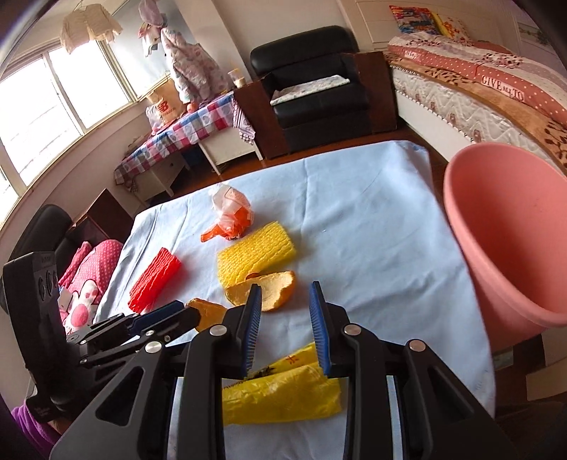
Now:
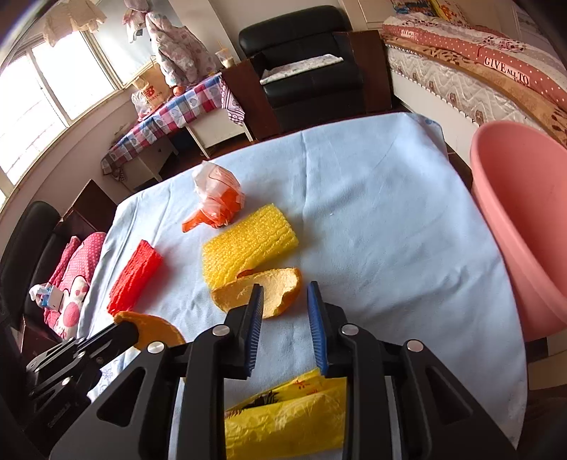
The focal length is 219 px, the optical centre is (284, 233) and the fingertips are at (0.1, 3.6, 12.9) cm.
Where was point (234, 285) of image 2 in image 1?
[244, 285]
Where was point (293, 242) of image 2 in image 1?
[291, 252]
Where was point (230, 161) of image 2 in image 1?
[242, 182]
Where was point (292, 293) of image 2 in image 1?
[288, 289]
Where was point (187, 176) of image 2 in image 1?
[204, 194]
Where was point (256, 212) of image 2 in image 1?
[263, 227]
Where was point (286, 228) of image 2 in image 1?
[287, 241]
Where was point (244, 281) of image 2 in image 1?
[251, 282]
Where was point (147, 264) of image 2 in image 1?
[168, 267]
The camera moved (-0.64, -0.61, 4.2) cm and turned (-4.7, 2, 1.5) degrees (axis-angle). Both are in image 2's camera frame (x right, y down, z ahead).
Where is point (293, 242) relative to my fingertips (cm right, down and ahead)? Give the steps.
In image 1: (291, 252)
Lens distortion: small
With the camera's turn undone = (291, 252) rotated by (4.7, -2, -1.5) degrees = (284, 234)
Shift in x = 284 - 293 = -9 px, too small to triangulate
Depth ≈ 15.9 cm
Right of the camera = (x - centre x) * depth / focal length = (293 - 284) * 15.9 / 219 = 0.7 cm
Down from the camera = (y - centre y) * depth / focal length = (242 - 233) * 15.9 / 219 = 0.7 cm
Offset = (right, down, depth) - fingertips = (0.7, 0.7, 15.9) - (0.1, 3.6, 12.9) = (0.6, -2.9, 3.0) cm
Is that point where the fingertips would close? no
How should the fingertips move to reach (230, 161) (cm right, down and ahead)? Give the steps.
In image 1: (242, 182)
Lens distortion: small
With the camera's turn undone = (242, 182) rotated by (4.7, -2, -1.5) degrees = (231, 163)
Shift in y = 163 - 161 = 2 px, too small to triangulate
Depth ≈ 27.2 cm
Right of the camera ≈ -7.1 cm
Down from the camera ≈ -9.5 cm
Offset = (right, down, depth) - fingertips = (-7.1, -9.5, 27.2) - (0.1, 3.6, 12.9) = (-7.2, -13.1, 14.3) cm
Is that point where the fingertips would close? no
